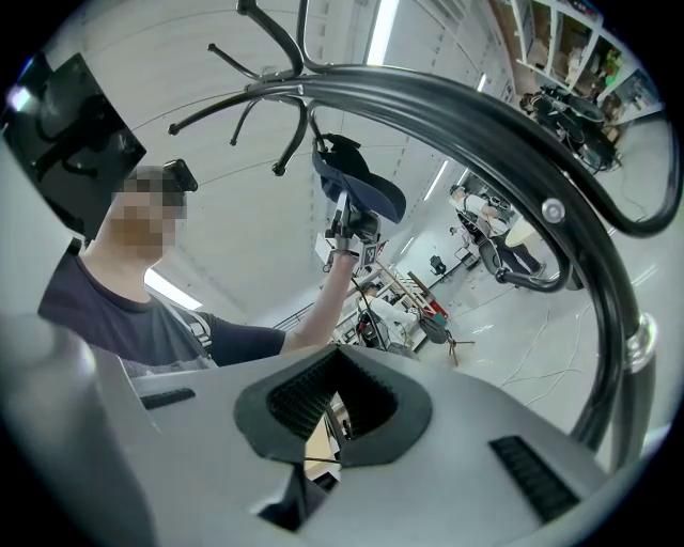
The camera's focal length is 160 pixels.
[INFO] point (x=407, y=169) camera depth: 3.0 m
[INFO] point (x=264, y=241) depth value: 2.3 m
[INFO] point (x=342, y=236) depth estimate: 0.4 m
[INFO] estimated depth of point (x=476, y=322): 1.9 m
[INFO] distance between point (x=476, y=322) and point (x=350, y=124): 3.2 m
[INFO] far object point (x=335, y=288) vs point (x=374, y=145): point (x=374, y=145)
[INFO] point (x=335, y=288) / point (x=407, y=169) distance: 3.7 m
